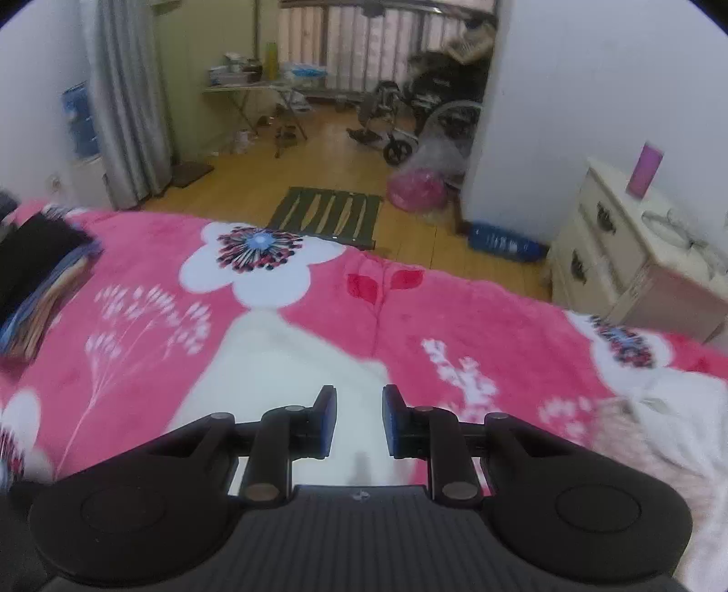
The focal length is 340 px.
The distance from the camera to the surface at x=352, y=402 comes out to 29.9 cm.
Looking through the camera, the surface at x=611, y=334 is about 40.0 cm away.
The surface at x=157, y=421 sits 29.6 cm from the camera.
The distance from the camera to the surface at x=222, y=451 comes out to 7.6 cm.
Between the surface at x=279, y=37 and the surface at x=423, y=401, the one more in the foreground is the surface at x=423, y=401.
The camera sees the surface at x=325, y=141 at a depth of 182.9 cm.
